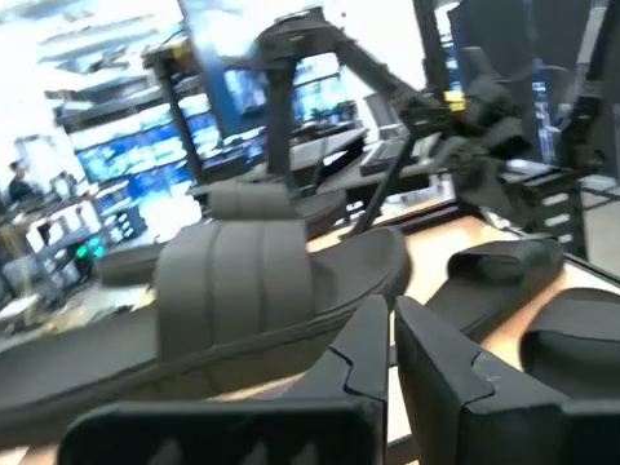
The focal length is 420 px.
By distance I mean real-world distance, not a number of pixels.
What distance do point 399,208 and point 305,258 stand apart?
746 mm

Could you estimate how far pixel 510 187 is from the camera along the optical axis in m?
0.550

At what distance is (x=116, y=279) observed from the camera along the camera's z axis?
0.473 meters

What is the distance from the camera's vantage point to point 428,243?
726mm

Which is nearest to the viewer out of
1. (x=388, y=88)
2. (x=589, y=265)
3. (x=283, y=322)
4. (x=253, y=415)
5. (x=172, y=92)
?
(x=253, y=415)

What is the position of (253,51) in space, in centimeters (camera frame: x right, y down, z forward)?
(-8.4, -27.6, 64.9)

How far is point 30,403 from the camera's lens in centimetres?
26.9

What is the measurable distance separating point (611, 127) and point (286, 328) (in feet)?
10.878

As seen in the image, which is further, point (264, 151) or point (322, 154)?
point (322, 154)

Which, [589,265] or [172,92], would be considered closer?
[589,265]

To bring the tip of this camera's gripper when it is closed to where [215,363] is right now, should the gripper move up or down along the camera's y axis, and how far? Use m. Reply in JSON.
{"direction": "down", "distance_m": 0.054}

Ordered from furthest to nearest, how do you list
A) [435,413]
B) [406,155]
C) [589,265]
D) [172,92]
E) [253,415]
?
[172,92] > [406,155] > [589,265] > [435,413] > [253,415]

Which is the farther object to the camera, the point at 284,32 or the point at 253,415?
the point at 284,32

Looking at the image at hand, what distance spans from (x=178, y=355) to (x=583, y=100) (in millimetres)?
821

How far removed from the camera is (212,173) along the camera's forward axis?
4.318 feet

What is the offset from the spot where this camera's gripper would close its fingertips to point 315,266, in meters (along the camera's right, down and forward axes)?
(-0.016, 0.004, 0.185)

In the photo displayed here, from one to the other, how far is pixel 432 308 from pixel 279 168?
0.371 metres

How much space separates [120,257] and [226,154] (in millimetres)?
821

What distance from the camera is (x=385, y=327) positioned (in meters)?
0.084

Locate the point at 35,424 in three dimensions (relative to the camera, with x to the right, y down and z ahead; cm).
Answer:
(-16.5, 11.6, 26.6)

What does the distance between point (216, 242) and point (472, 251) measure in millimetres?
348

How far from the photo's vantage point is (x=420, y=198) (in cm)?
99.9

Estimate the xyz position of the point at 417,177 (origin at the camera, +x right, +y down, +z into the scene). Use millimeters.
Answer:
(277, -140, 1050)

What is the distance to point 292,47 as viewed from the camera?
0.622 meters

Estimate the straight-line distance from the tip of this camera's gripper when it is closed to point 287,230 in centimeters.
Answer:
17.2

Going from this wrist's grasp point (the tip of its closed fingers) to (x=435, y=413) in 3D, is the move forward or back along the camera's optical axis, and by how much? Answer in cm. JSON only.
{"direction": "back", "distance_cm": 4.0}

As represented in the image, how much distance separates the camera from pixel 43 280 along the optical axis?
441.4cm
